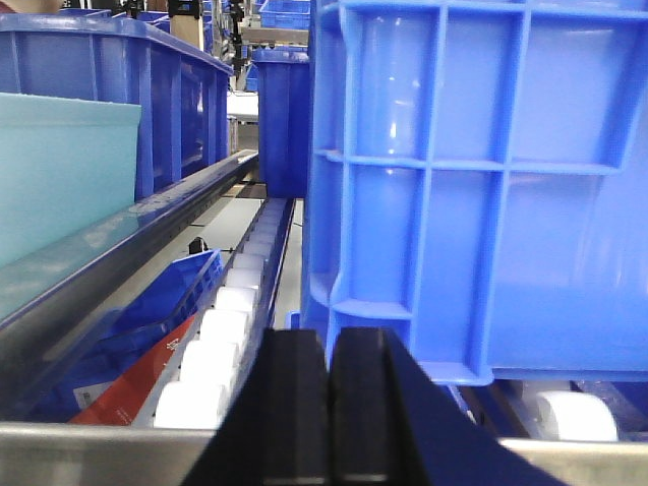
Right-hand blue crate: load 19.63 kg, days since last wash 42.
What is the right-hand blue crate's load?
19.63 kg
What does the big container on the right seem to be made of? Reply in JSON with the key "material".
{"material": "plastic"}
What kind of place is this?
A warehouse or industrial area
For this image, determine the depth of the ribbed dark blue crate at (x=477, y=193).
about 197mm
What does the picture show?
Plastic crates, mostly blue, sit on metal rails with rows of white rollers, with dark gripper fingers at the bottom of the view.
